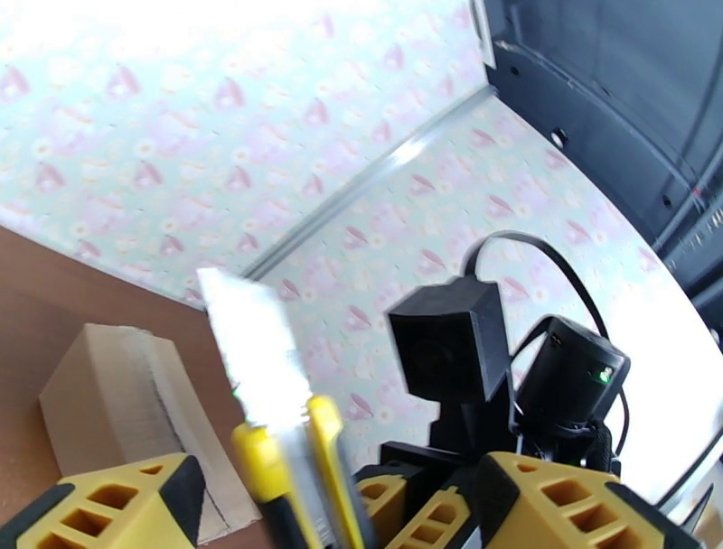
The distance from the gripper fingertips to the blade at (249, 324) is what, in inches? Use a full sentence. The distance from the fingertips to the blade at (249, 324) is 1.9 in.
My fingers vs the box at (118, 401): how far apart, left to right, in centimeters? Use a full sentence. Lining my fingers up with the box at (118, 401) takes a sideways move of 20.4 cm to the left.
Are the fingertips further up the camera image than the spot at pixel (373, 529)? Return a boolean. True.
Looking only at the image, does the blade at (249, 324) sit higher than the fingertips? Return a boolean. True.
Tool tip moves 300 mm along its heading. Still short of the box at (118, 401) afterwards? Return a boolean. False
